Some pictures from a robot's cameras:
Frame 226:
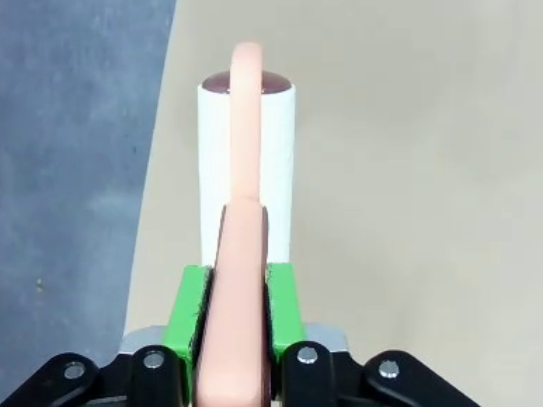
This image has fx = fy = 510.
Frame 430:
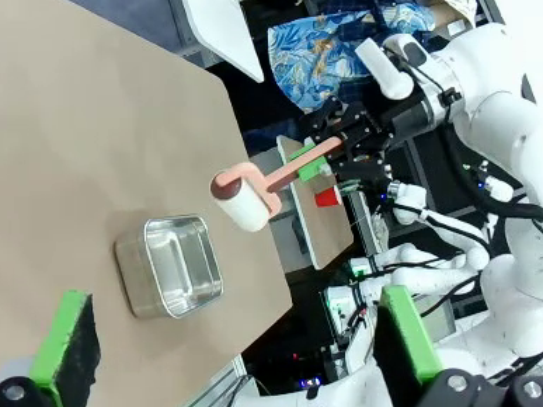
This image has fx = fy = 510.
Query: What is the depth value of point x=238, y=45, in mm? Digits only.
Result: 1552
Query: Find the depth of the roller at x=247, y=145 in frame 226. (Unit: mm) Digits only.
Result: 195
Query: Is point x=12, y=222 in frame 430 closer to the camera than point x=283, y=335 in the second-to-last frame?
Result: No.
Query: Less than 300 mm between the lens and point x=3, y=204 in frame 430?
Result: No.
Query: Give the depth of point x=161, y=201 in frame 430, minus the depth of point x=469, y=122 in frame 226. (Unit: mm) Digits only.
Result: 374
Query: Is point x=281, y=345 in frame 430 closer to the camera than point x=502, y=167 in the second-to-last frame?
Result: No.
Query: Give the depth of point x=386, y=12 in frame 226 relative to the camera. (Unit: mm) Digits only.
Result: 376
